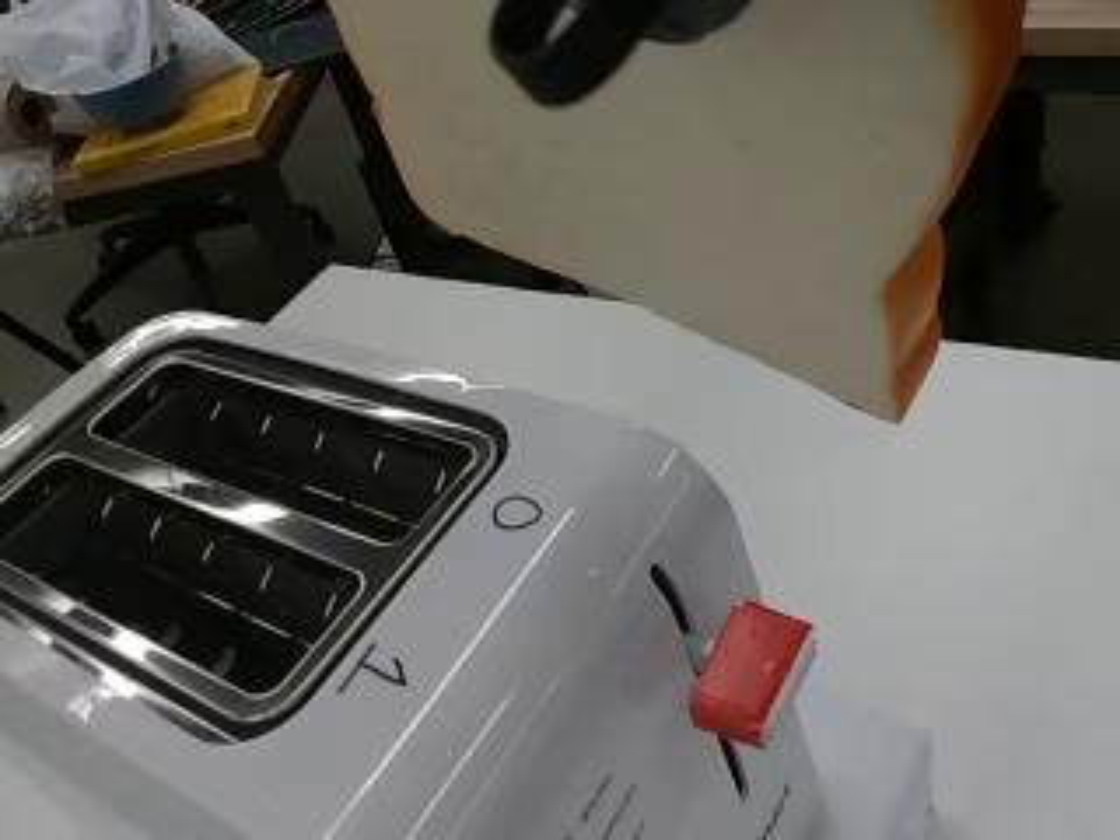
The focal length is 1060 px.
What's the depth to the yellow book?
About 139.7 cm
